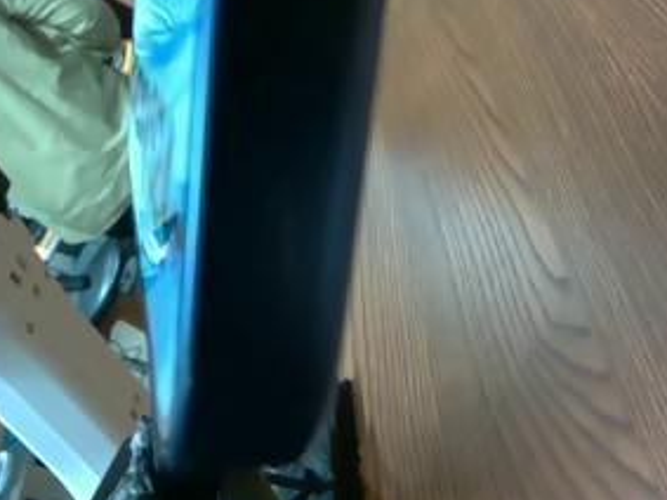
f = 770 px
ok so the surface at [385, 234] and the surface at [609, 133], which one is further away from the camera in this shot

surface at [385, 234]

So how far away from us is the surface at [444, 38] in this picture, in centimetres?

71

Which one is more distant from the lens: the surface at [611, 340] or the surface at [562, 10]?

surface at [562, 10]

